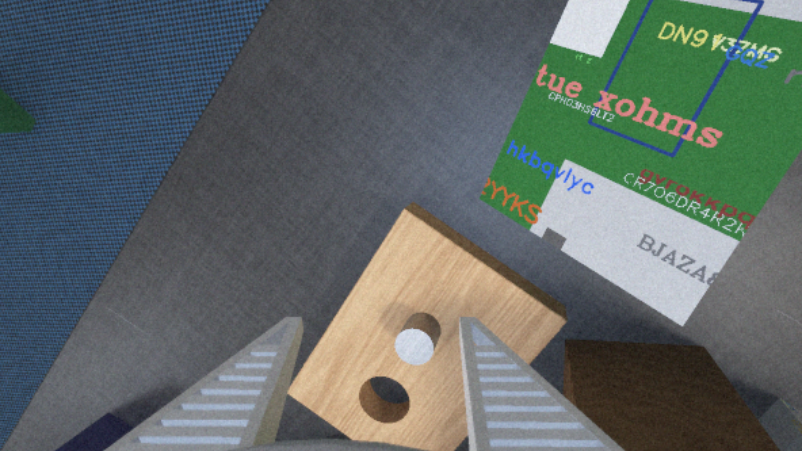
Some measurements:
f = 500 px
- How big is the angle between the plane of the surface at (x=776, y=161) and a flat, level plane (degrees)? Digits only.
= 38
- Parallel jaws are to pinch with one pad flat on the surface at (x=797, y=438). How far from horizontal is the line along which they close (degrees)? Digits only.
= 0
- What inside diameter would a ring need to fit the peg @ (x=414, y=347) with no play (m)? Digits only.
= 0.018
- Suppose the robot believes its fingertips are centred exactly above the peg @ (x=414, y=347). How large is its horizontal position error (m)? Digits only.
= 0.051
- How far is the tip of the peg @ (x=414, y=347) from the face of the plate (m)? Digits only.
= 0.019
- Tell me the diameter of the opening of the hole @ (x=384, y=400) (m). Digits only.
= 0.027
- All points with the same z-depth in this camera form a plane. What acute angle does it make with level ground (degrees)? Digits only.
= 19
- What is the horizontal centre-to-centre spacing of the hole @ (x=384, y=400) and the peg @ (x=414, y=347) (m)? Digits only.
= 0.046
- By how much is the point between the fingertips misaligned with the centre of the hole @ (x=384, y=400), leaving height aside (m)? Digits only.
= 0.097
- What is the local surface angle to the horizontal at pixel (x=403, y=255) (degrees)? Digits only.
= 0
